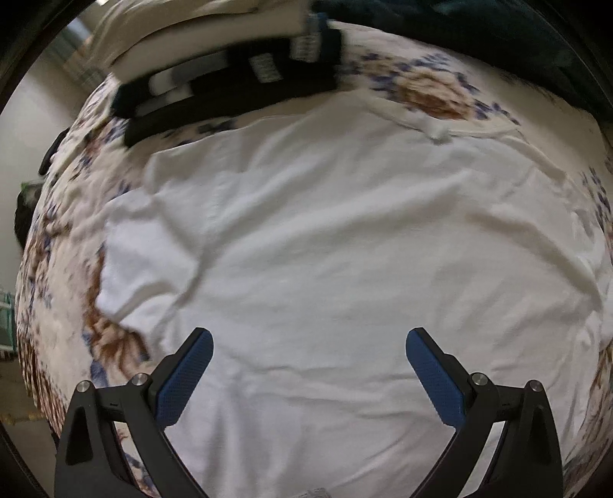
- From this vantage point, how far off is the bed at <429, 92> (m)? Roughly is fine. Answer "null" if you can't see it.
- 0.18 meters
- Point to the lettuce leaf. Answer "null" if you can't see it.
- null
